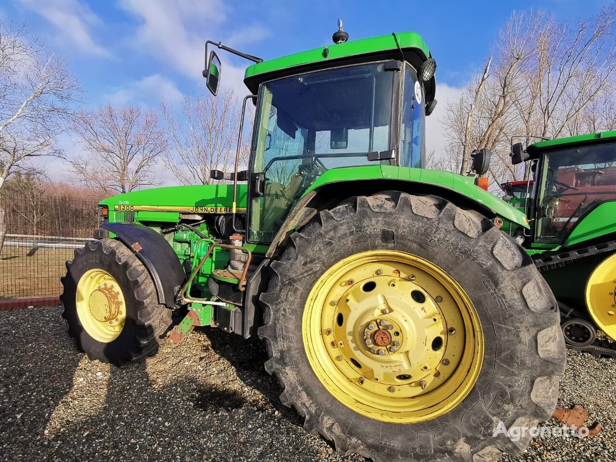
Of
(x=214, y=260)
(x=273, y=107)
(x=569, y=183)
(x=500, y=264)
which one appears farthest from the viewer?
(x=569, y=183)

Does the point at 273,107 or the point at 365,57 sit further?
the point at 273,107

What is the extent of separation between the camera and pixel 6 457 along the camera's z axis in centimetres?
181

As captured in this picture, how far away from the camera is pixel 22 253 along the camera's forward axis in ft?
28.2

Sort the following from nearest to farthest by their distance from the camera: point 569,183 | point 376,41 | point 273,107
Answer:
point 376,41, point 273,107, point 569,183

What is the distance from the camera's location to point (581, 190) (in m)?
4.39

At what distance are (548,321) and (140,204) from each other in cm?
390

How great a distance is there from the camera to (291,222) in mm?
2146

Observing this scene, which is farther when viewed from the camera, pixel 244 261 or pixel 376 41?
pixel 244 261

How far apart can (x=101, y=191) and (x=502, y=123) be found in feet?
83.6

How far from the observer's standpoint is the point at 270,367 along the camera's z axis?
6.35 ft

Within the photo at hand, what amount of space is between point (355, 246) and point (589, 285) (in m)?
2.84

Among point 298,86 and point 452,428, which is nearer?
point 452,428

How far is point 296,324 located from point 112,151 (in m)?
25.9

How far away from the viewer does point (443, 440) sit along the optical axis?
1.61 meters

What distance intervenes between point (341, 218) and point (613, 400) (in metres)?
2.71

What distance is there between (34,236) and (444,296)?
30.7 feet

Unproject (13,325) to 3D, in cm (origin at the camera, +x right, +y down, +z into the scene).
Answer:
(-351, 112, 386)

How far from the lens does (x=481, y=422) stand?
1565 millimetres

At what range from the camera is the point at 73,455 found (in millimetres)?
1840

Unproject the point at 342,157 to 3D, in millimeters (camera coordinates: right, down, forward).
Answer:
(259, -545, 2402)

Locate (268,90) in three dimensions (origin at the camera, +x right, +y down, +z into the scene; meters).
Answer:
(-0.32, -1.13, 2.61)

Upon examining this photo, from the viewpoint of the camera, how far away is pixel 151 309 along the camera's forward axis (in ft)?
8.75
